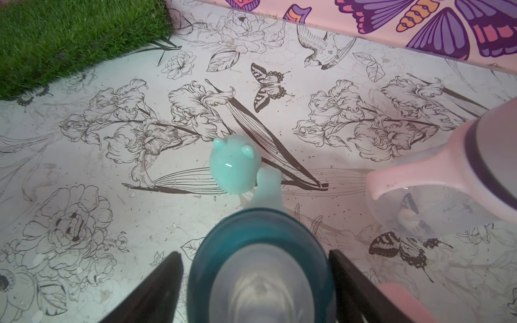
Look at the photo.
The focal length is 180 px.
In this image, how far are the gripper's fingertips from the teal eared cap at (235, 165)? approx. 117 millimetres
